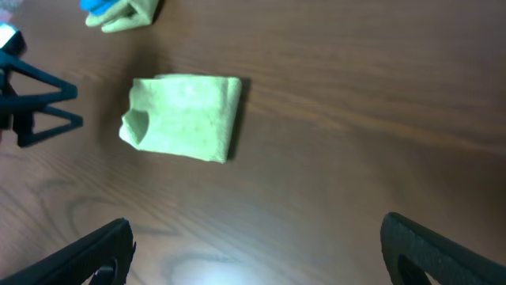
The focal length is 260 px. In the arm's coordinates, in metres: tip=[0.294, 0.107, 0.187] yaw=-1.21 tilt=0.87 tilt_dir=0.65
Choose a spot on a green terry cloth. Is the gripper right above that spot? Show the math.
Green terry cloth: at (178, 119)
Where the gripper would land: (310, 243)
Error right in the image ≈ -0.159 m
Error up in the image ≈ 0.154 m
Image right, in the arm's axes = (cos(yaw), sin(yaw)) = (cos(-1.21), sin(-1.21)) = (0.353, -0.936)
Image up, in the arm's axes = (-sin(yaw), cos(yaw)) = (0.936, 0.353)
Move = error right × image right + error up × image up = -0.159 × (0.353, -0.936) + 0.154 × (0.936, 0.353) = (0.088, 0.203) m
Target = tip + move = (0.294, 0.107) + (0.088, 0.203) = (0.382, 0.310) m
Length of the move = √(0.088² + 0.203²) = 0.221 m
Lined up (within 0.02 m)? 0.221 ≥ 0.02, so no
